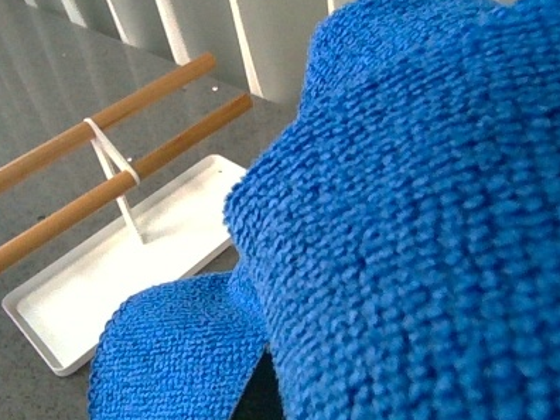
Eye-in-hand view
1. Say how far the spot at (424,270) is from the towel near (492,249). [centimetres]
0.7 centimeters
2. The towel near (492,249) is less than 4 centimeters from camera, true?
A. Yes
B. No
B
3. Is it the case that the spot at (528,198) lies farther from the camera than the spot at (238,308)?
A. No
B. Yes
A
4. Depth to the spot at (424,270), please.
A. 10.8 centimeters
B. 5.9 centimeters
B
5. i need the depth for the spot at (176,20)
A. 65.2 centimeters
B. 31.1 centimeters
A
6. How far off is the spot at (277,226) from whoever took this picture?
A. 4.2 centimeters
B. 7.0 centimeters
B
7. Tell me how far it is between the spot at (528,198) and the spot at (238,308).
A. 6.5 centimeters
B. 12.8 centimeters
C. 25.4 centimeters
A
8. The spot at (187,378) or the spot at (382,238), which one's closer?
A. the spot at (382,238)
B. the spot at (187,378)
A
